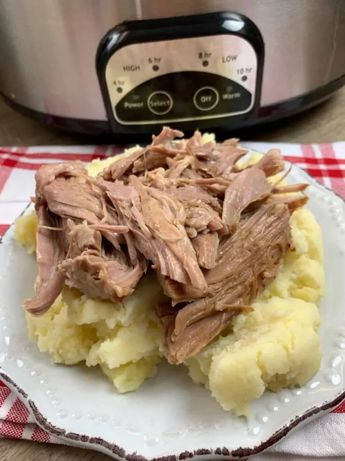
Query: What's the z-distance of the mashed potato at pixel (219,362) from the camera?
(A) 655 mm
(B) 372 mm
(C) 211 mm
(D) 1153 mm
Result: B
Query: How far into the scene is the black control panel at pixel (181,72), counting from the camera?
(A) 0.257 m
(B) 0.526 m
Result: B
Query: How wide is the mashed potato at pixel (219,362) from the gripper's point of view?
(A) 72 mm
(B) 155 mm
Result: B
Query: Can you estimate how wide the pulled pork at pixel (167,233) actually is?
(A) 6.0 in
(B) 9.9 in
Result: A
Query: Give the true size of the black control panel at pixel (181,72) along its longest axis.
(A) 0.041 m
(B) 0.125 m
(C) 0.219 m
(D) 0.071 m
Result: B
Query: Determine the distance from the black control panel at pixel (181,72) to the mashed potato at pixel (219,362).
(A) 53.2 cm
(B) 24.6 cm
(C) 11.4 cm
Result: B
